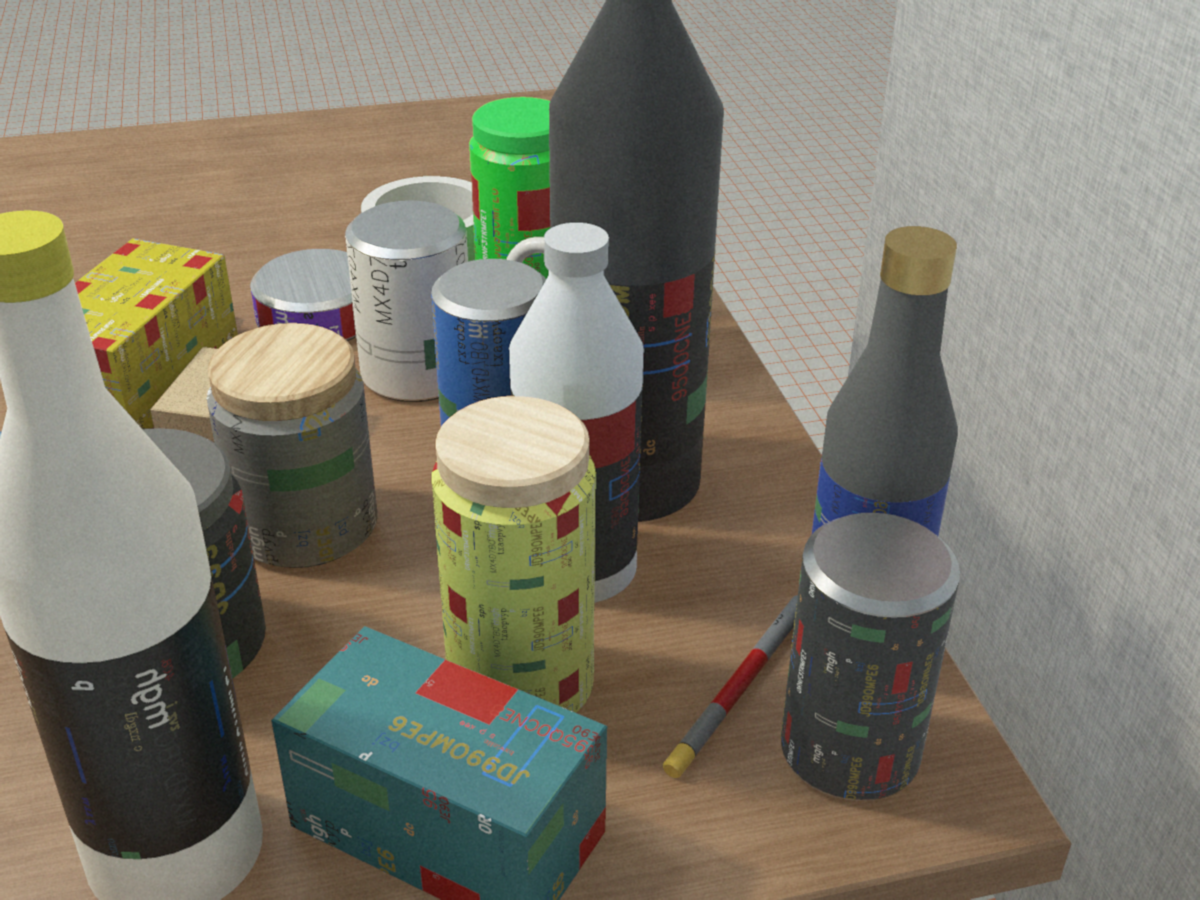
Determine whether the can at pixel (400, 292) or the pen at pixel (730, 692) is closer to the camera. Use a full sentence.
Weighing the can at pixel (400, 292) against the pen at pixel (730, 692) for camera distance, the nearer is the pen.
Looking at this photo, what's the depth of the jar at pixel (518, 546), in millimetres? Use a full sentence.
The camera sees the jar at pixel (518, 546) at a depth of 599 millimeters.
Report the depth value at the bottle at pixel (112, 606). (in millimetres) Use a full sentence.
The bottle at pixel (112, 606) is at a depth of 489 millimeters.
farther from camera: point (449, 860) or point (1089, 200)? Use a full sentence.
Looking at point (449, 860) and point (1089, 200), the one further back is point (1089, 200).
Of point (1143, 481) and point (786, 208), which is a longer way from the camera? Use a full sentence.
In this photo, of point (1143, 481) and point (786, 208), the more distant one is point (786, 208).
Depth-wise, which is further back, point (1002, 331) or point (1183, 315)? Use a full sentence.
Comparing point (1183, 315) and point (1002, 331), the more distant object is point (1002, 331).
